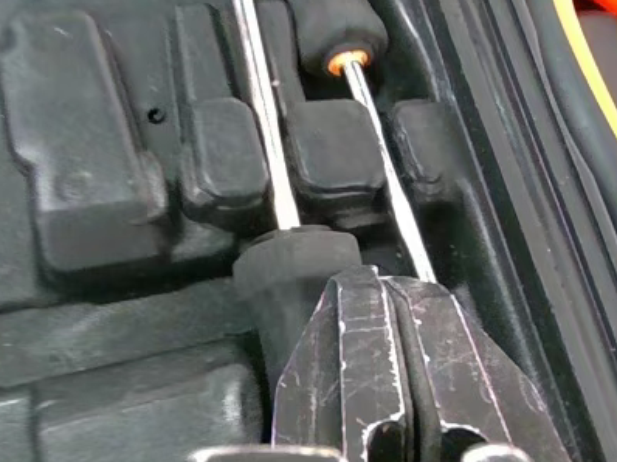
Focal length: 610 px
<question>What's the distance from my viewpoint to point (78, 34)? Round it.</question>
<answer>Approximately 5in.</answer>
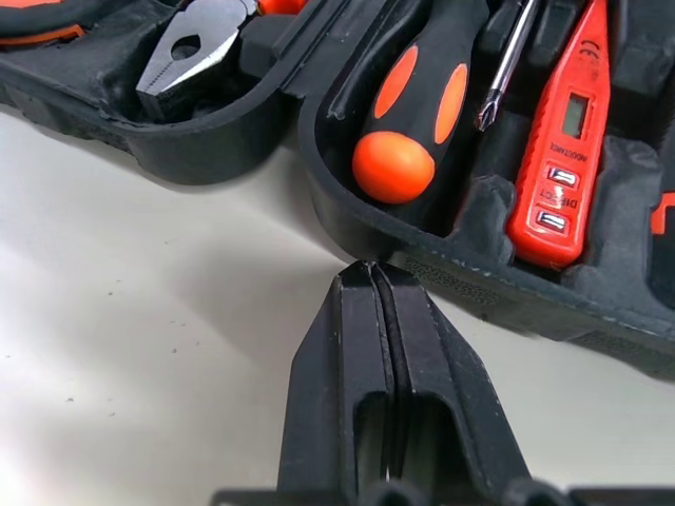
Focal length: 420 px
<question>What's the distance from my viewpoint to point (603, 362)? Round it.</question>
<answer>Approximately 4in.</answer>
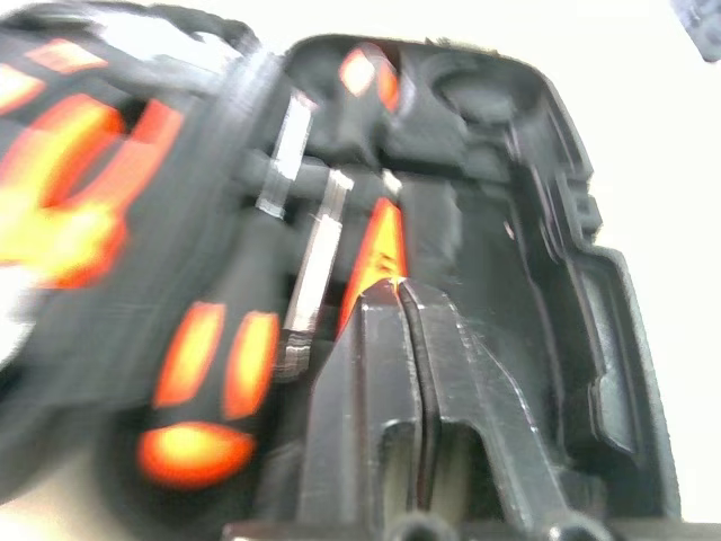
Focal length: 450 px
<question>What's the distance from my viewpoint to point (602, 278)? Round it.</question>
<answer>Approximately 6in.</answer>
